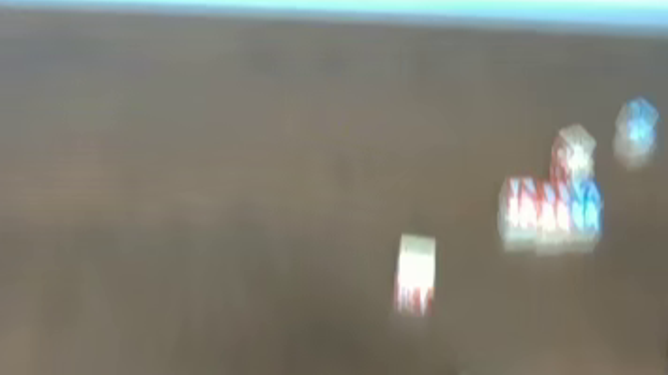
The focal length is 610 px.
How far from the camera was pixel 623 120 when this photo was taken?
691 mm

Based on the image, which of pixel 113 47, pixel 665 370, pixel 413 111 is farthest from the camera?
pixel 113 47

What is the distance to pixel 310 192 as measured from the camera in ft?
1.938

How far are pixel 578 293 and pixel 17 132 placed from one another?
55.5 cm

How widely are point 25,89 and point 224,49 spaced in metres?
0.212

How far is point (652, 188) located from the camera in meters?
0.618

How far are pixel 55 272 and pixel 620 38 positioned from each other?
2.420 feet

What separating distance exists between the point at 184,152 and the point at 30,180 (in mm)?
138

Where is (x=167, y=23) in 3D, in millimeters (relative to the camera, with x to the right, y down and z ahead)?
(-195, -194, 765)

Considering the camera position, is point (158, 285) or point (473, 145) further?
point (473, 145)

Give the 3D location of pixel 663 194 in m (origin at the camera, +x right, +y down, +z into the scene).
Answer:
(0.349, 0.006, 0.615)

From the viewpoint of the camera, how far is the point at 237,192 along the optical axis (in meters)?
0.586

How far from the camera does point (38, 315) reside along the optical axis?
1.606ft

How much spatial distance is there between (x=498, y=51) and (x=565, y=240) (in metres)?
0.303

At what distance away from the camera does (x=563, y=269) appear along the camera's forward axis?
54.2 centimetres

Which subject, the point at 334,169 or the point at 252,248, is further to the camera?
the point at 334,169

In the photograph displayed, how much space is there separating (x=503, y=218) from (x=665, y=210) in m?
0.181

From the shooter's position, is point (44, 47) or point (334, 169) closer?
point (334, 169)

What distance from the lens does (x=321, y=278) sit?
52.5cm

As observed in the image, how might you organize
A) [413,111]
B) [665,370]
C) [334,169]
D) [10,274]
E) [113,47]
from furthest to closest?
[113,47] → [413,111] → [334,169] → [10,274] → [665,370]

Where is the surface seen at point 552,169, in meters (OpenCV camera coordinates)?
(0.232, -0.019, 0.630)

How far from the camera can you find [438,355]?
1.567ft

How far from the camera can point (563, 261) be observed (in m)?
0.547
